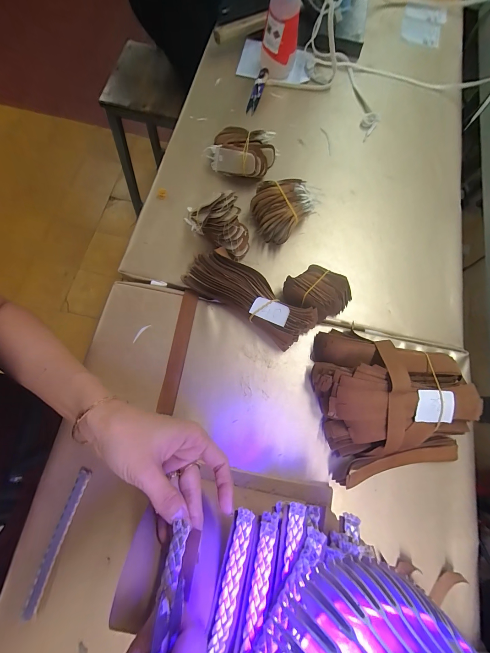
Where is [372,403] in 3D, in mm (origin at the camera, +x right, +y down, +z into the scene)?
(143, 87, 291)

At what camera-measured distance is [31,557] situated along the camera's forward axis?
28.5 cm

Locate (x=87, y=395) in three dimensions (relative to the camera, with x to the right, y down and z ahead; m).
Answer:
(-0.141, 0.062, 0.230)

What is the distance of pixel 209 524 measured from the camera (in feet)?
0.773

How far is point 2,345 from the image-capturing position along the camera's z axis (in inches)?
10.19

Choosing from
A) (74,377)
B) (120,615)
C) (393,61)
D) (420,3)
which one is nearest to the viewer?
(120,615)

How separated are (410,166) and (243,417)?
1.645 ft

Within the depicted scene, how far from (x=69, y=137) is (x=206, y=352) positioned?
52.63 inches

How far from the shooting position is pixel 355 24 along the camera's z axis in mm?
460

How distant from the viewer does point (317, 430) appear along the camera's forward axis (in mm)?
335

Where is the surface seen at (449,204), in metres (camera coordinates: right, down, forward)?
(0.344, -0.206, 0.433)

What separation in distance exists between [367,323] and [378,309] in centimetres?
2.8

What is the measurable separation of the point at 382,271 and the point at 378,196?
13.7cm

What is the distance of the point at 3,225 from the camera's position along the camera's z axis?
1167 mm

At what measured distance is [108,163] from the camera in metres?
1.099

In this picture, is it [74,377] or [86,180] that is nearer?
[74,377]

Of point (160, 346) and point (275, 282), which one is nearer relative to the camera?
point (160, 346)

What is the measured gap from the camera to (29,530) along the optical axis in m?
0.289

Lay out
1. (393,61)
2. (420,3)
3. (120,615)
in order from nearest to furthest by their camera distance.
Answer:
(120,615), (393,61), (420,3)

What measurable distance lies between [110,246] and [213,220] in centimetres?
93.6

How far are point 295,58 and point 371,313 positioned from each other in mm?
482

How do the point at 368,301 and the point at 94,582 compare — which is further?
the point at 368,301

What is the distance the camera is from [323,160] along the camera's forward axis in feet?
1.491
